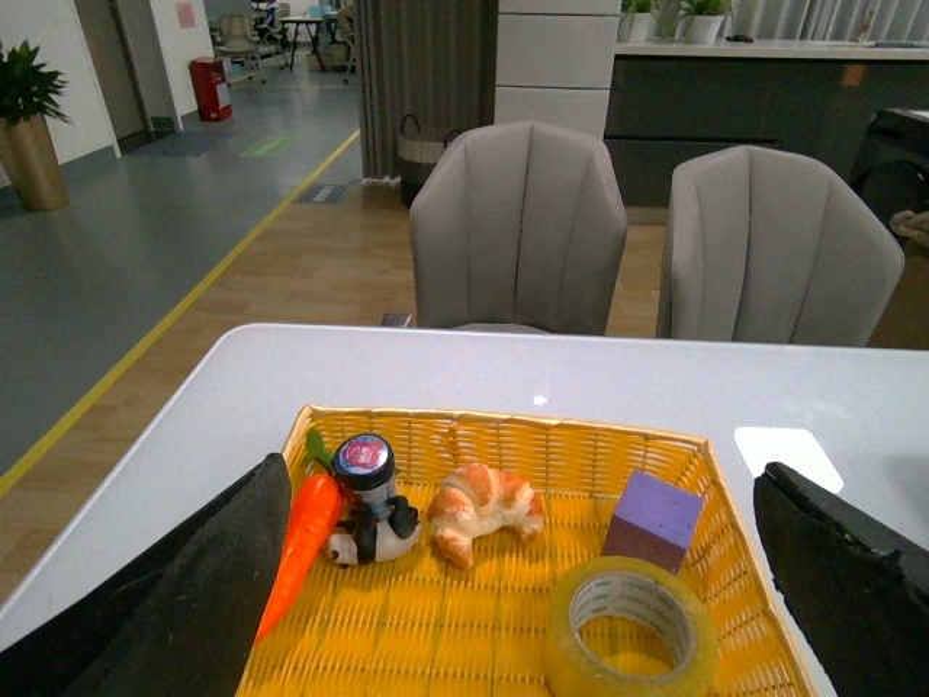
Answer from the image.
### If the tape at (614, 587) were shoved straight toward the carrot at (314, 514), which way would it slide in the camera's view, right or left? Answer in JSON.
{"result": "left"}

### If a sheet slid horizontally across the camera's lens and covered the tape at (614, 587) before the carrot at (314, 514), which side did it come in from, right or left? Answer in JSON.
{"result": "right"}

